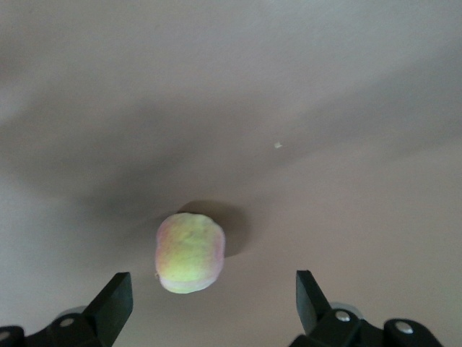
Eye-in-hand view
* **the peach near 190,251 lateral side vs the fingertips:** left
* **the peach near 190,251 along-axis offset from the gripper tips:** 102 mm
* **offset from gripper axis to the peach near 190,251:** 28 mm left; 26 mm down
